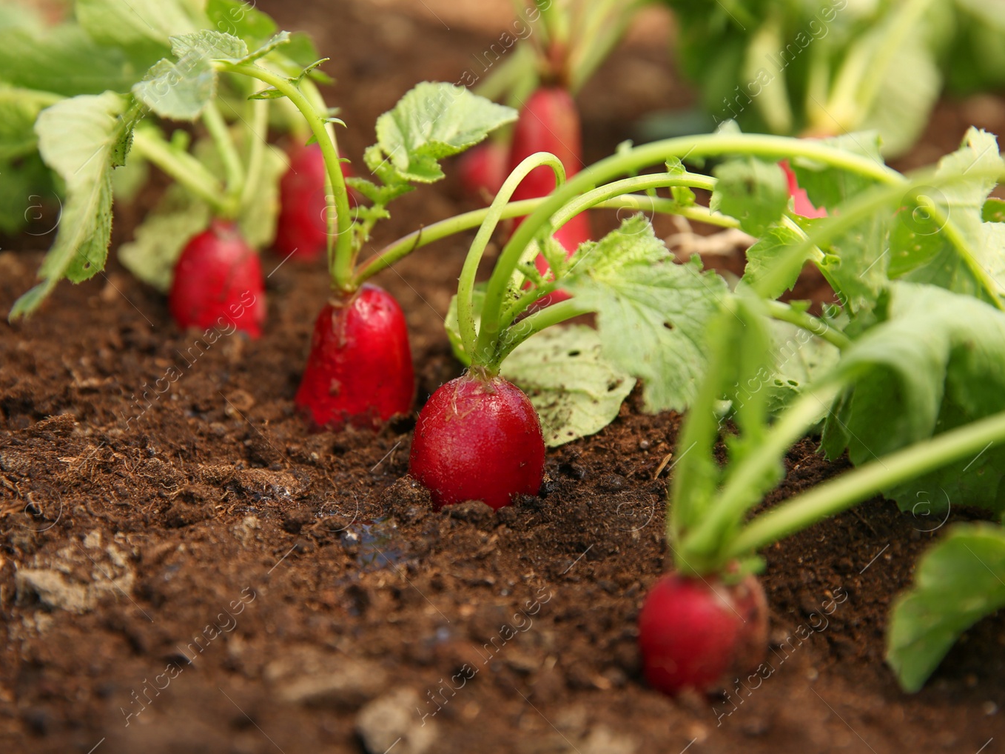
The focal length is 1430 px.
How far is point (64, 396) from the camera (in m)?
0.327
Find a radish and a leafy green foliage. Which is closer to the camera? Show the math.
Radish: pixel (557, 139), depth: about 41.9 cm
Leafy green foliage: pixel (87, 188), depth: about 27.2 cm
Compare the depths: 27.2 < 41.9
Closer: leafy green foliage
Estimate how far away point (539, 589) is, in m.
0.272
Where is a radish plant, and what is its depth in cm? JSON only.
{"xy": [595, 285], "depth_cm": 26.6}
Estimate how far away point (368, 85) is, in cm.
49.7
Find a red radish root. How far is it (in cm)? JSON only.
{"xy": [358, 363], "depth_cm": 31.9}
